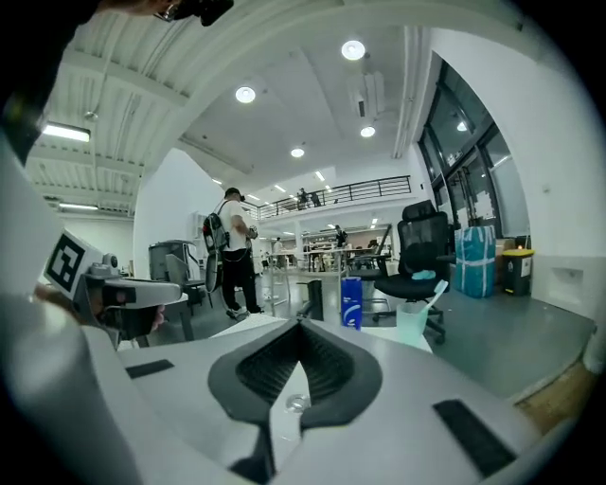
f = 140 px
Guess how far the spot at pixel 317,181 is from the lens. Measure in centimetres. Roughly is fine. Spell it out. six hundred eighty-nine centimetres
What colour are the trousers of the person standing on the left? Black
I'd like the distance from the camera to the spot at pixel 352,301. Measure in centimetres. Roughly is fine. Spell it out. thirty-three centimetres
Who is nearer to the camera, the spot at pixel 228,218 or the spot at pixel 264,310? the spot at pixel 228,218
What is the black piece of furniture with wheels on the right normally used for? Sitting on
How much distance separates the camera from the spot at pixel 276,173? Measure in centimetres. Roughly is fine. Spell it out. six hundred ninety-one centimetres
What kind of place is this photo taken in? It is a large indoor workspace with white walls and an upper level with a railing.
